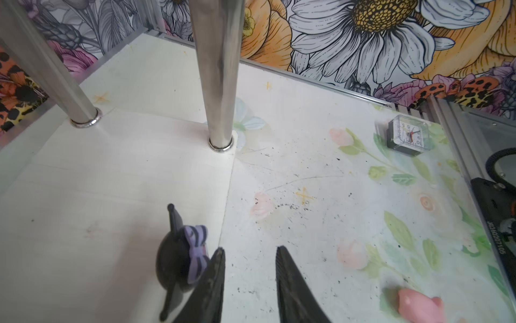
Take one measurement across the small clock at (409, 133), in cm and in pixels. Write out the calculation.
True size ≈ 6.4 cm
Opposite edges: (404, 153), (414, 118)
Size in pixels = √((414 − 404)² + (153 − 118)²) = 36 px
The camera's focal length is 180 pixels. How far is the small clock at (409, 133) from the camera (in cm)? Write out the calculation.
Distance from the camera = focal length × true size ÷ size in pixels = 180 × 6.4 ÷ 36 = 32.0 cm
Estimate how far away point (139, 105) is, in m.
0.31
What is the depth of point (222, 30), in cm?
11.4
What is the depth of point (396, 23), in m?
0.36
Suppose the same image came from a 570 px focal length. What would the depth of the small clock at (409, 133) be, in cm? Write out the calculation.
Distance from the camera = focal length × true size ÷ size in pixels = 570 × 6.4 ÷ 36 = 101.3 cm
